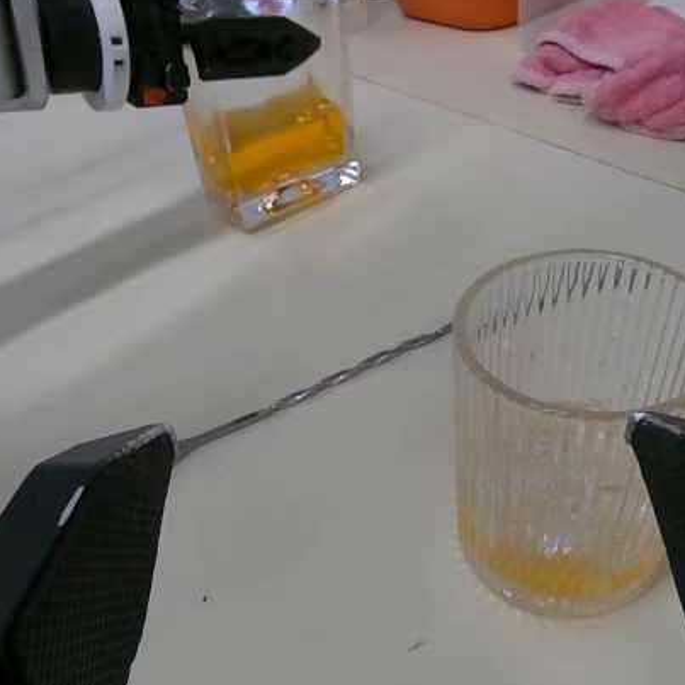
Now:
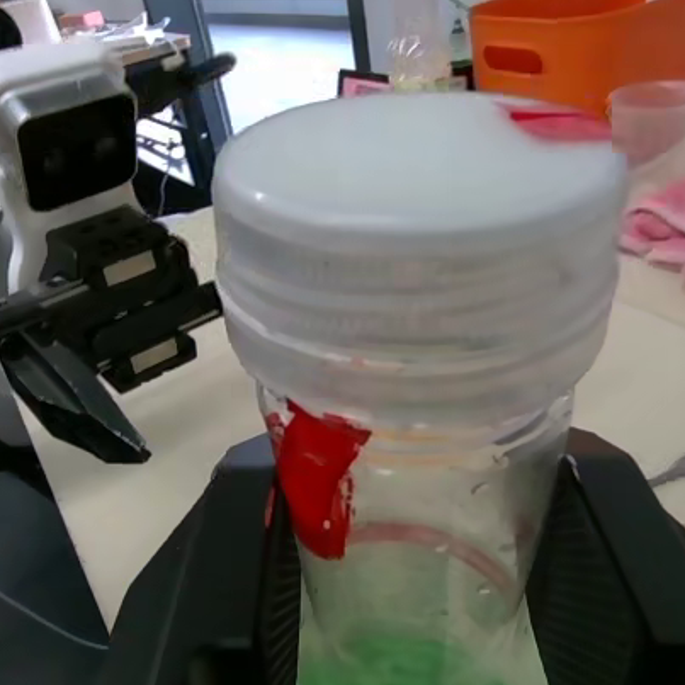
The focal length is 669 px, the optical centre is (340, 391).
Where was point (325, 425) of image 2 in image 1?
moved
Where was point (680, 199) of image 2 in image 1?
[587, 30]
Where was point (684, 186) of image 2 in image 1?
[592, 14]
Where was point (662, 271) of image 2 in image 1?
[565, 105]
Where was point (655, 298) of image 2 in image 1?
[554, 130]
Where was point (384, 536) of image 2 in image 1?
moved
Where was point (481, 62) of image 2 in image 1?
out of view
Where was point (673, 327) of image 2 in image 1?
[569, 154]
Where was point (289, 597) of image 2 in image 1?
on the gripper
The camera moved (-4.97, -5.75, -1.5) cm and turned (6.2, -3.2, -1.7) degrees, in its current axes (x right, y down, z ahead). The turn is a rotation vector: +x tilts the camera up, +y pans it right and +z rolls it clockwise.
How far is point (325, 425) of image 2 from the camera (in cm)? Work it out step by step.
Same point in image 1: it moved, so can't triangulate
Depth ≈ 6.2 cm
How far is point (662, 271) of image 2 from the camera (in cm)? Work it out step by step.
Same point in image 1: (565, 105)
Lens distortion: small
Without the rotation = (565, 105) rotated by (-6.2, 3.2, 1.7) degrees = (605, 189)
Disparity in y = 189 - 271 = -82 px
Pixels from centre = 189 - 391 = -202 px
Depth = (focal length × move down - pixels from centre × move ahead) / disparity = (669 × (-5.75) - (-202) × (-1.5)) / (-82) = (-3846.75 - 303) / (-82) = -4149.75 / (-82) = 50.6 cm
